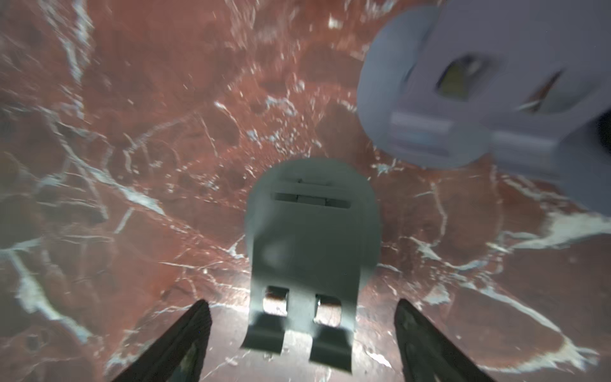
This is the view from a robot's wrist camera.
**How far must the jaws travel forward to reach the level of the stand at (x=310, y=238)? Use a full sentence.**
The forward offset of the stand at (x=310, y=238) from the gripper's fingertips along the gripper's pointing direction is 1.1 inches.

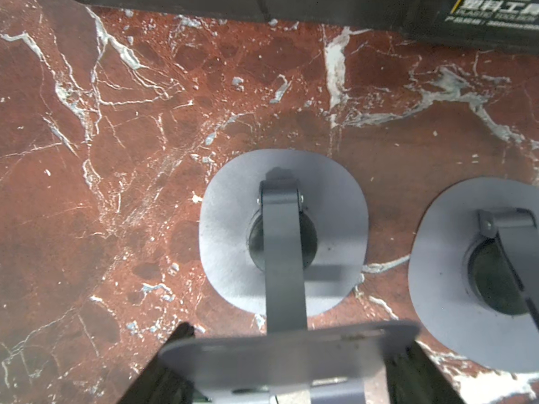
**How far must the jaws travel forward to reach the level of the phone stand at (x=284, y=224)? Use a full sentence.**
The forward offset of the phone stand at (x=284, y=224) from the gripper's fingertips along the gripper's pointing direction is 1.3 inches.

